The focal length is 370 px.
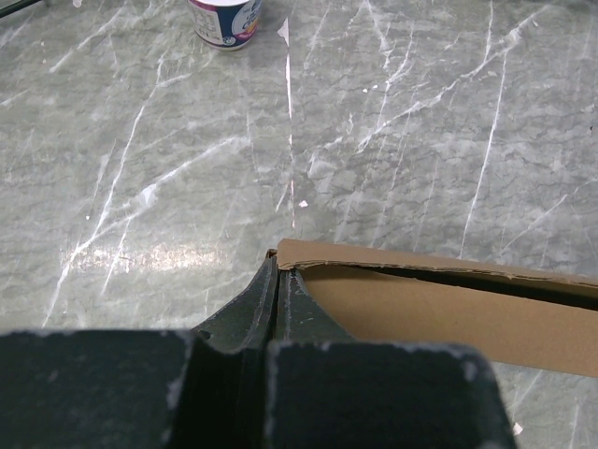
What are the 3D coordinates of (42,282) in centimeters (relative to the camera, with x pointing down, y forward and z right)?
(4.0, 26.0, -18.4)

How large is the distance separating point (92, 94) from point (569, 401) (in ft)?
1.512

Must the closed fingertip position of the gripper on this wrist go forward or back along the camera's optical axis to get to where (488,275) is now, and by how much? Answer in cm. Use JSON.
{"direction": "forward", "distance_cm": 3.4}

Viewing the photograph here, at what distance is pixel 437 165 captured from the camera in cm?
32.3

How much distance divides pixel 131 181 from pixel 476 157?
0.971 feet

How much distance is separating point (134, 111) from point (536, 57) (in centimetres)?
38.6

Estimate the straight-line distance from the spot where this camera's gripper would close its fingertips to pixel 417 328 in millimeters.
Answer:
63

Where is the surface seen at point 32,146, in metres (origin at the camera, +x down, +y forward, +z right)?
(-0.062, 0.279, -0.205)

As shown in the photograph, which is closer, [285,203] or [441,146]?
[285,203]

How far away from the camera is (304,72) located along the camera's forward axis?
32.3 centimetres

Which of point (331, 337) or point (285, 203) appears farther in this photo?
point (285, 203)

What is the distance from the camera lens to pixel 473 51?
1.159 ft

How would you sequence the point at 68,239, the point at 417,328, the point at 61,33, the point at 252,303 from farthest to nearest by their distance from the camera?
the point at 61,33, the point at 68,239, the point at 417,328, the point at 252,303

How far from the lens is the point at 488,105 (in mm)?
343

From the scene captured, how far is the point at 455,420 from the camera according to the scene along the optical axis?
0.098 feet

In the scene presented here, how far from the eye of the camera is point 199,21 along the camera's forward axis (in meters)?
0.279

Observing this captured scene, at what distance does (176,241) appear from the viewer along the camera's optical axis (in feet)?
0.916

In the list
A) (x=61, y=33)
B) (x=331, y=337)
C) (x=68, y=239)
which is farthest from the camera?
(x=61, y=33)

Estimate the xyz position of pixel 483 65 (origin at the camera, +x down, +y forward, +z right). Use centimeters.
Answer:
(-15.6, 35.2, 18.0)

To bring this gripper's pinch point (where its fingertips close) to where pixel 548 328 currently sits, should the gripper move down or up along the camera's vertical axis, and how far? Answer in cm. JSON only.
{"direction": "down", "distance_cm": 2.8}

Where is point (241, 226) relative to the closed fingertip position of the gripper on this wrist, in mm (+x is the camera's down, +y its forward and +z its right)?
(-18, 139, -38)

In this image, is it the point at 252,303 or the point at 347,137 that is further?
the point at 347,137

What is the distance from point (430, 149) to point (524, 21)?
0.187 metres

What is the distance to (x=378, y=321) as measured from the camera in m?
0.156

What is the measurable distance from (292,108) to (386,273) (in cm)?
19.8

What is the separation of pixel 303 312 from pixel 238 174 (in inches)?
8.65

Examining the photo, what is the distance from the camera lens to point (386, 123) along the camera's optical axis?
324mm
